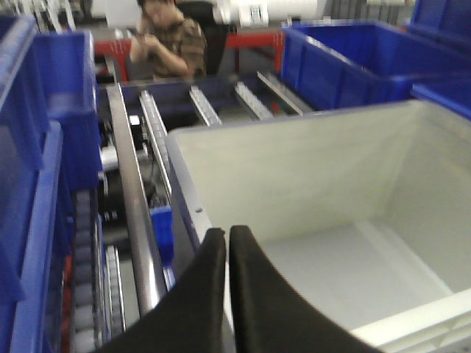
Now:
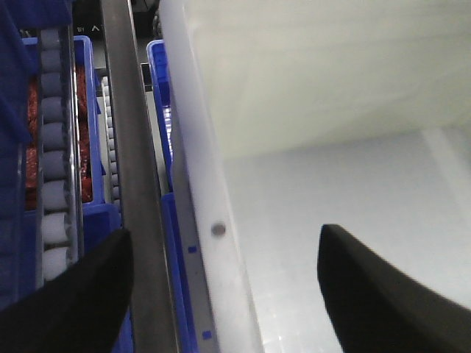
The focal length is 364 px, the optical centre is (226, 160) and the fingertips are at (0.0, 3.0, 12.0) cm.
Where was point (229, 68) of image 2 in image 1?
[204, 175]
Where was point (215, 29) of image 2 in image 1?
[194, 151]
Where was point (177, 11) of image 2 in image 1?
[173, 140]
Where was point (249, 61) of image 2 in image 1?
[215, 168]
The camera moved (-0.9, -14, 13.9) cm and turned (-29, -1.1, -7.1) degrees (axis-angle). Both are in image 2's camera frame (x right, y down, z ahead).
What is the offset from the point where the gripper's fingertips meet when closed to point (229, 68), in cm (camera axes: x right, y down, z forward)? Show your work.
In image 1: (204, 175)
Lens distortion: small
Without the rotation = (204, 175) rotated by (29, 1.1, 7.1) degrees = (220, -25)
Shift in y = -25 − 68 = -93 px
Pixels from centre = -25 − 160 = -185 px
Depth = (focal length × move down − pixels from centre × move ahead) / shift = (364 × (-14) − (-185) × 13.9) / (-93) = (-5096 − (-2571.5)) / (-93) = -2524.5 / (-93) = 27.1 cm
Right of the camera = (x − centre x) × depth / focal length = (229 − 226) × 27.1 / 364 = 0.2 cm
Down from the camera = (y − centre y) × depth / focal length = (68 − 160) × 27.1 / 364 = -6.8 cm
Offset = (right, down, depth) − fingertips = (0.2, -6.8, 27.1) − (0.0, 3.0, 12.0) = (0.2, -9.8, 15.1) cm
Between the fingers? no
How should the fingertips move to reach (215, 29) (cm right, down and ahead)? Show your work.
In image 1: (194, 151)
Lens distortion: small
Without the rotation = (194, 151) rotated by (29, 1.1, 7.1) degrees = (211, -57)
Shift in y = -57 − 29 = -86 px
Pixels from centre = -57 − 160 = -217 px
Depth = (focal length × move down − pixels from centre × move ahead) / shift = (364 × (-14) − (-217) × 13.9) / (-86) = (-5096 − (-3016.3)) / (-86) = -2079.7 / (-86) = 24.2 cm
Right of the camera = (x − centre x) × depth / focal length = (215 − 226) × 24.2 / 364 = -0.7 cm
Down from the camera = (y − centre y) × depth / focal length = (29 − 160) × 24.2 / 364 = -8.7 cm
Offset = (right, down, depth) − fingertips = (-0.7, -8.7, 24.2) − (0.0, 3.0, 12.0) = (-0.7, -11.7, 12.2) cm
Between the fingers? no
